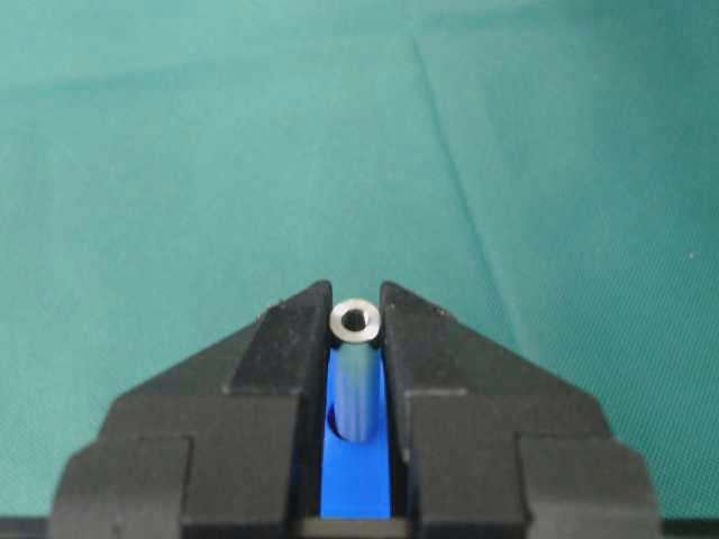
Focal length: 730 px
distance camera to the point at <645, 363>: 252 millimeters
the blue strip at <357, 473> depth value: 191 millimeters
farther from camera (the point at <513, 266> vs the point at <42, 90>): The point at <42, 90>
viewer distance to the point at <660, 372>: 251 millimeters
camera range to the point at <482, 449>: 83 millimeters
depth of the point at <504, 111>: 311 millimeters
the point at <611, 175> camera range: 294 millimeters
